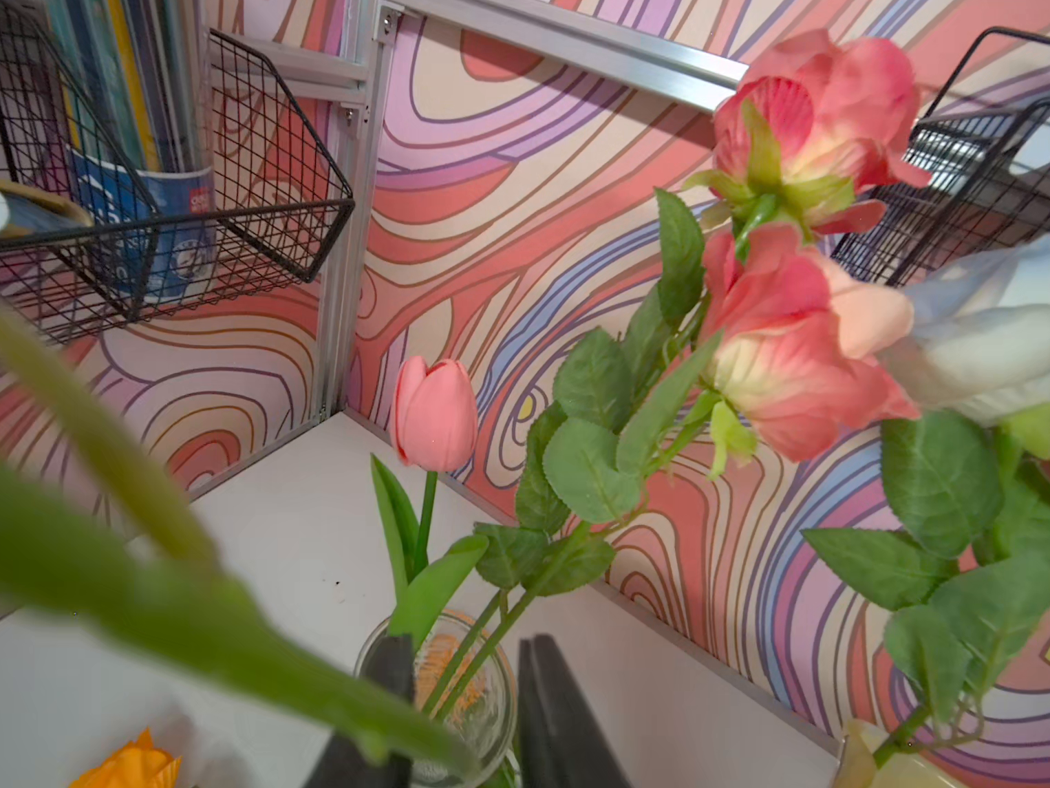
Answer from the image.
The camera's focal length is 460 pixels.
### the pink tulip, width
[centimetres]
3.6

